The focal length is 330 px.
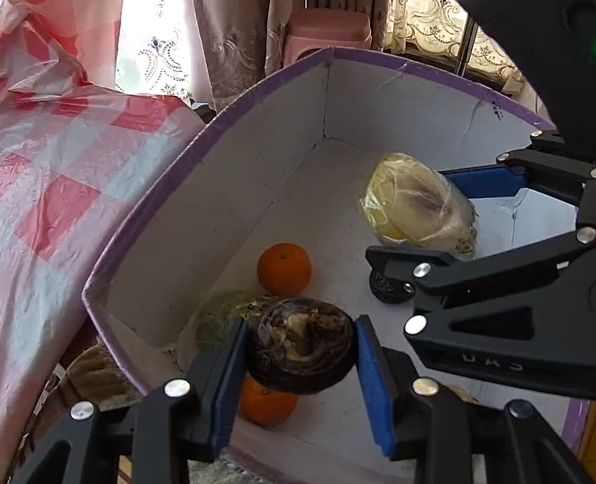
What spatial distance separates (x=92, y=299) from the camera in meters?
0.132

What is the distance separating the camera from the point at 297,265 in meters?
0.240

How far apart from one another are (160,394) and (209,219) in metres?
0.169

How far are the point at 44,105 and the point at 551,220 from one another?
0.515 m

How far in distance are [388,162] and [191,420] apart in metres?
0.141

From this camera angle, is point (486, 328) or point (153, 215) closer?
point (486, 328)

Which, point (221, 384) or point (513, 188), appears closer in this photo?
point (221, 384)

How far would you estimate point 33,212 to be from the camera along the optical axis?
17.1cm

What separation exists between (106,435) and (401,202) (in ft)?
0.468

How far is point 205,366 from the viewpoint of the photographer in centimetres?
8.9

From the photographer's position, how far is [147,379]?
119 millimetres

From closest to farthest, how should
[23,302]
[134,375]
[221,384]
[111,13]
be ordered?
[221,384]
[134,375]
[23,302]
[111,13]

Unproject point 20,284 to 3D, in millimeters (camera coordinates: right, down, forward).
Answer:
(-164, 24, 141)

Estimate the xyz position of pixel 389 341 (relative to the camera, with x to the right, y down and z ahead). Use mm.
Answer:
(69, 76, 234)

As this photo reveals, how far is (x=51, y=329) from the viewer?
0.130m

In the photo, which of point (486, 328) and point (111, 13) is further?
point (111, 13)

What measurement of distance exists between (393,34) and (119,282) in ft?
5.525

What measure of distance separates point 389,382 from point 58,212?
208 mm

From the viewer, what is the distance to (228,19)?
0.826m

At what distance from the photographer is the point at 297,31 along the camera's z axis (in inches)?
35.64

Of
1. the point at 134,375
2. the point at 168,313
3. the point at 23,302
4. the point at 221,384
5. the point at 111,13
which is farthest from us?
the point at 111,13

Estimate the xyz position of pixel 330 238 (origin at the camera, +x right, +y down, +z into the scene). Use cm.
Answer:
(2.9, -0.3, 28.8)

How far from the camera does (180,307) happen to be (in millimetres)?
228
